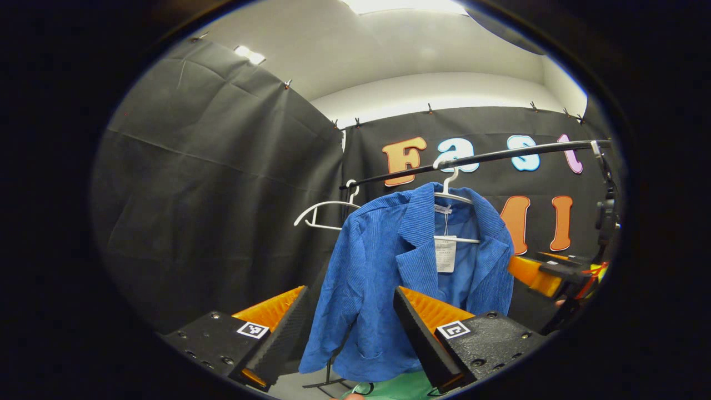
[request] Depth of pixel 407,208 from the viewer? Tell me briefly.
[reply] 0.341 m from the camera.
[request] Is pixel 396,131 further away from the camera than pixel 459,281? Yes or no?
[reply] Yes.
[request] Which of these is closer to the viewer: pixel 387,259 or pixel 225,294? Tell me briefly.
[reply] Pixel 387,259, it seems.
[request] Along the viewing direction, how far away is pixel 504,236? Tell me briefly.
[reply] Close to 0.262 m.
